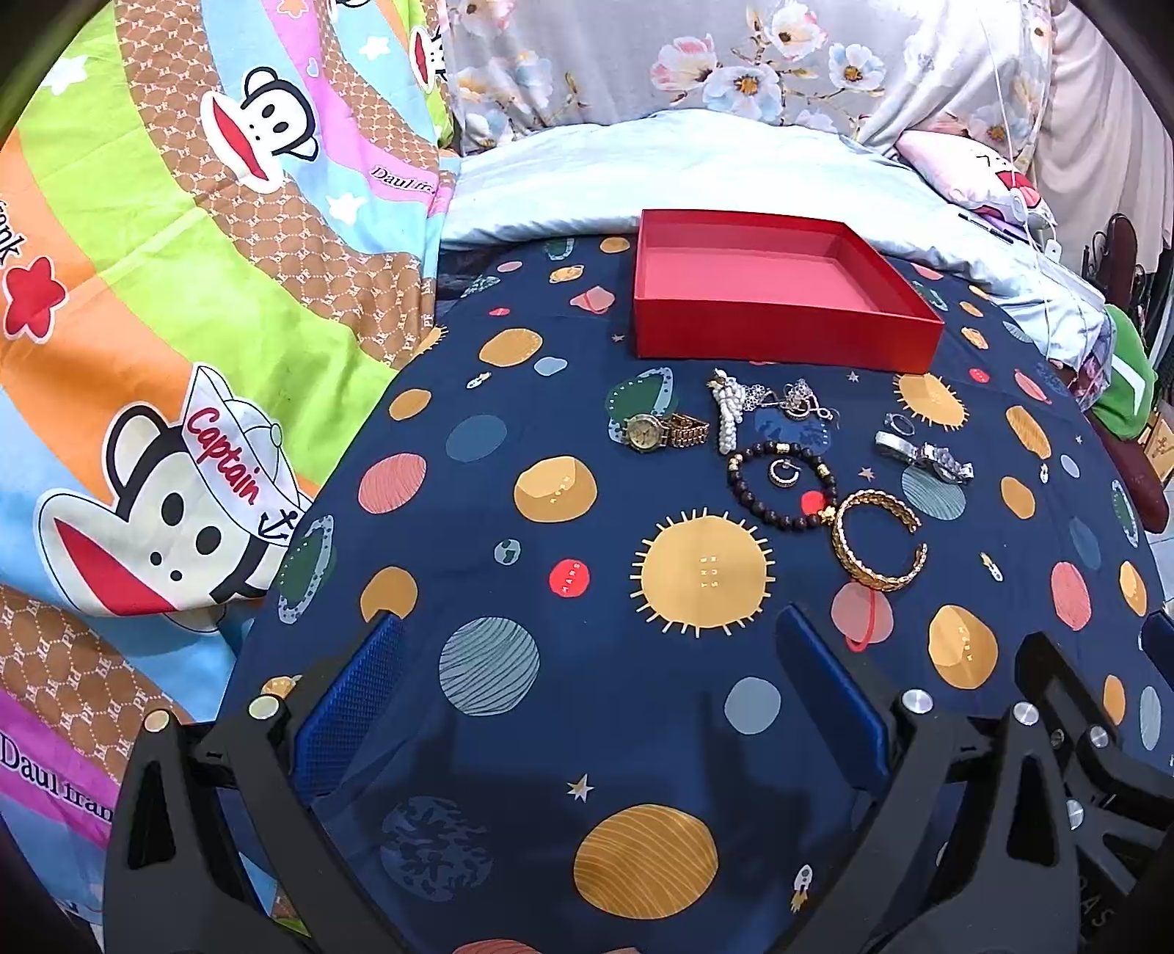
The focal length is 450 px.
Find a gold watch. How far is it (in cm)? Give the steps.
Position in the image: (646, 432)
Endpoints: (621, 433), (708, 431)
Apparent size = √((708 − 621)² + (433 − 431)²) = 87 px
True size ≈ 5.2 cm
Distance from the camera = focal length × true size / apparent size = 450 × 5.2 / 87 = 26.9 cm
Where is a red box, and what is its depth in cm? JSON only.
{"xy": [727, 286], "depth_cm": 39.0}
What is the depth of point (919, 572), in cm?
18.8
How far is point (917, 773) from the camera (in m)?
0.045
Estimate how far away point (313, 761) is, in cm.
5.9
